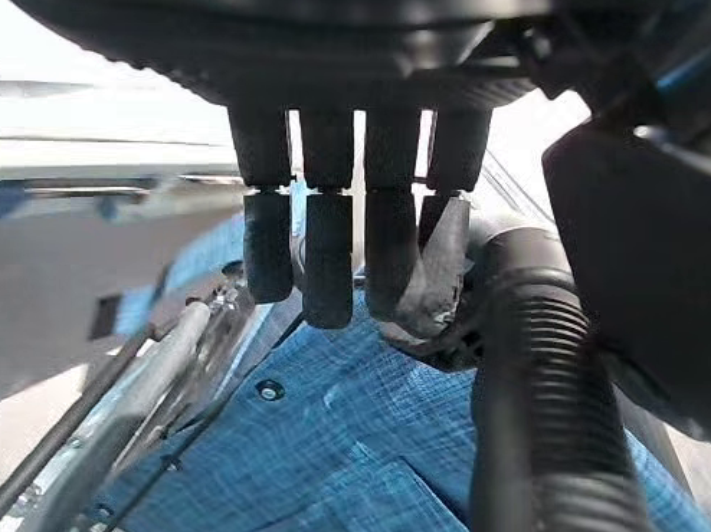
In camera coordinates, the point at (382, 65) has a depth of 6 centimeters.
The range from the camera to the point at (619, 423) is 7 centimeters.
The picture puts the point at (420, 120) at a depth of 10 centimeters.
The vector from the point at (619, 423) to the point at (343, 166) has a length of 8 centimeters.
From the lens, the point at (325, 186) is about 12 centimeters away.
